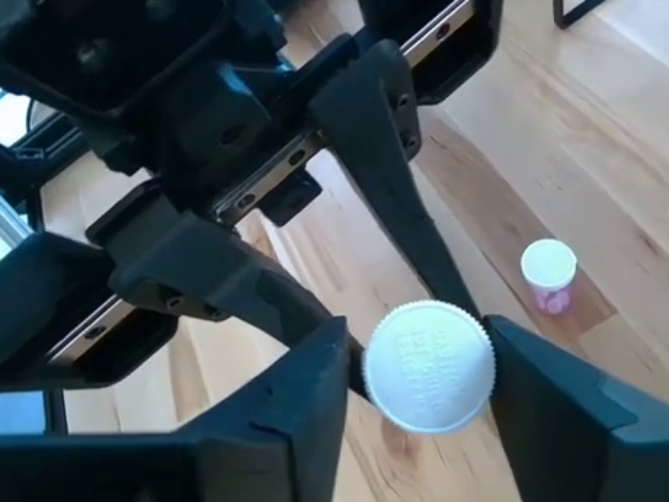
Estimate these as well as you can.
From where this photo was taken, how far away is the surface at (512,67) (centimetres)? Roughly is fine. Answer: Somewhere near 36 cm.
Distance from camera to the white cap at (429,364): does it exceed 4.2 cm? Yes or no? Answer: Yes.
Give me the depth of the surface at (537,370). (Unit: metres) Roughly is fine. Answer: I'd estimate 0.07 m.
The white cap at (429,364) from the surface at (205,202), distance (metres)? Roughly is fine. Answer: Around 0.09 m.
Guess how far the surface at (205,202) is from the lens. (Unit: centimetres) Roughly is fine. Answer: About 14 cm.
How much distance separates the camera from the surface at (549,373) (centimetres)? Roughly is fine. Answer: Its depth is about 7 cm.
